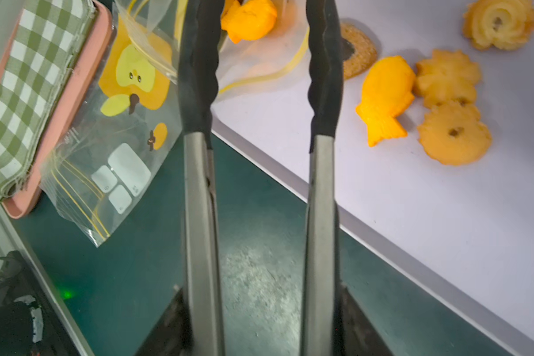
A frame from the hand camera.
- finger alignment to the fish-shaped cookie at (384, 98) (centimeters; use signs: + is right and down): 8.9, -1.5
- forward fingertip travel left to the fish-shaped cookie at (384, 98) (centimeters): 14.2
